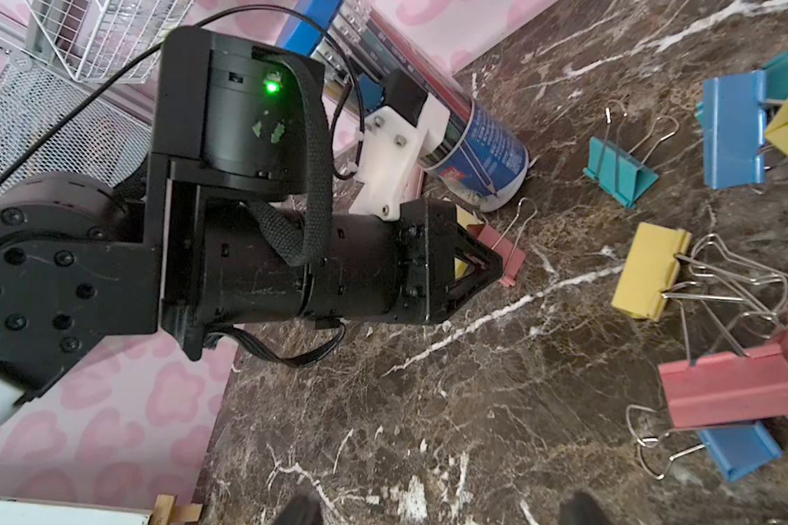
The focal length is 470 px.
Would nudging the blue binder clip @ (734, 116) a little to the left in the camera's view make the gap between the blue binder clip and the gripper smaller or larger? Answer in JSON. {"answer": "smaller"}
If you push the blue binder clip toward the centre of the photo, on which side of it are you, left or right? Answer in JSON. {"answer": "right"}
